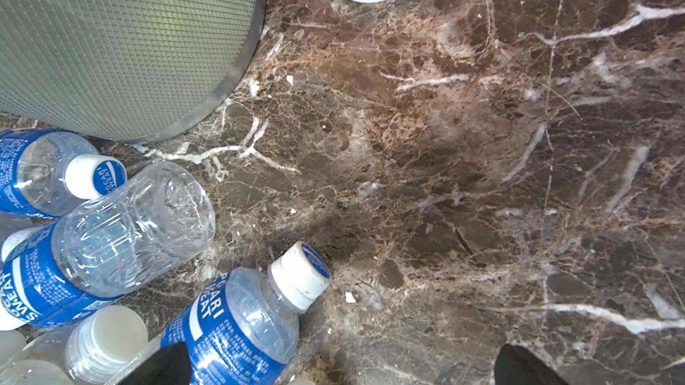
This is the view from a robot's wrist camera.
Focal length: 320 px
The TCP must translate sideways to align with the white cap at pixel (299,278), by 20 millimetres left.
The forward distance from the fingertips along the tool axis to the white cap at pixel (299,278) is 69 millimetres.
